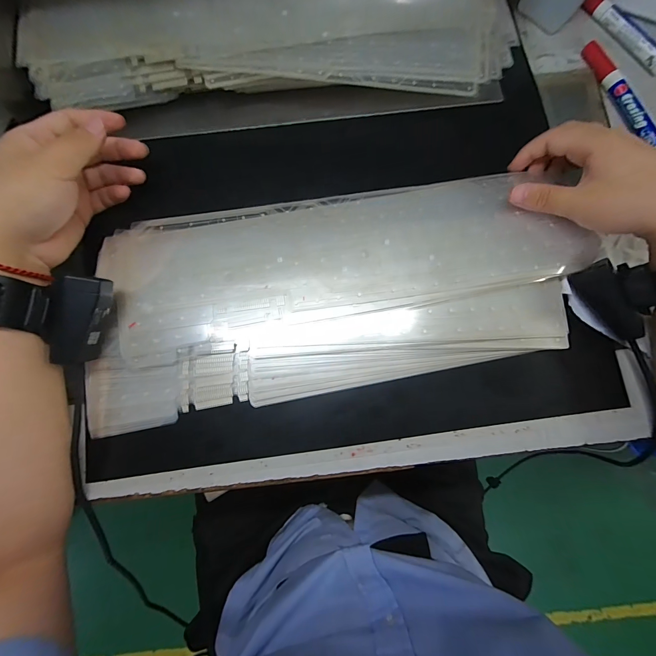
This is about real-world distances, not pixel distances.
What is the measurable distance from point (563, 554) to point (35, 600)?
69.9cm

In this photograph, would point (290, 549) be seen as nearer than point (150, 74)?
No

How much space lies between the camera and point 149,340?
27.4cm

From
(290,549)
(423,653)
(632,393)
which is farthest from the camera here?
(290,549)

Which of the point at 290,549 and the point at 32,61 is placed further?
the point at 290,549

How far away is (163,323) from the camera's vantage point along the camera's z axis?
278 mm

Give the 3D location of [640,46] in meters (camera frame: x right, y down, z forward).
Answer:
(0.334, -0.300, 0.341)

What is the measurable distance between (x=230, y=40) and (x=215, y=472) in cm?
38.5

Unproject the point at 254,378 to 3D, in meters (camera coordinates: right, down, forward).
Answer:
(-0.064, 0.045, 0.279)

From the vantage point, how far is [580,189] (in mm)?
260

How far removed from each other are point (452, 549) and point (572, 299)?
347mm

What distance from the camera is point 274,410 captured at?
27.9 cm

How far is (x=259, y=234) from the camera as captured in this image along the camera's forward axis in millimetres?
300

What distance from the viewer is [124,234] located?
0.30 m

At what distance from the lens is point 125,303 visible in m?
0.28

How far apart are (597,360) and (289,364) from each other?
28.5 cm

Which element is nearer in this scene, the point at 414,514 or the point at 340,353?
the point at 340,353

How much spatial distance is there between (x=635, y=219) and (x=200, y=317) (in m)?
0.36

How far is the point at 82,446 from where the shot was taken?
0.27 meters

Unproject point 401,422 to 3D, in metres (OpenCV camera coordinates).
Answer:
(0.064, 0.083, 0.280)

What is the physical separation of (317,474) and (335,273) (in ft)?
0.57

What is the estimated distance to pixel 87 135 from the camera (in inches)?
9.91

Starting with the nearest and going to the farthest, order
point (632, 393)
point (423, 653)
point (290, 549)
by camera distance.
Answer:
point (423, 653), point (632, 393), point (290, 549)
